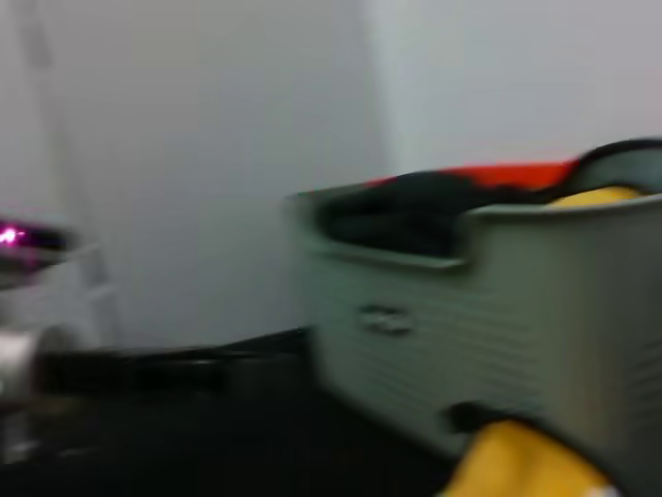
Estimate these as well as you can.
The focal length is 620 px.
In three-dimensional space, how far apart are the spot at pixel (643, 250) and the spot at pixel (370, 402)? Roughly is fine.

Looks like 27 centimeters.

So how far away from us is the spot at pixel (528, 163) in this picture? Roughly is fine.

Estimated at 66 centimeters.

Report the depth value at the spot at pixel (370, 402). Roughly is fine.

54 centimeters from the camera.

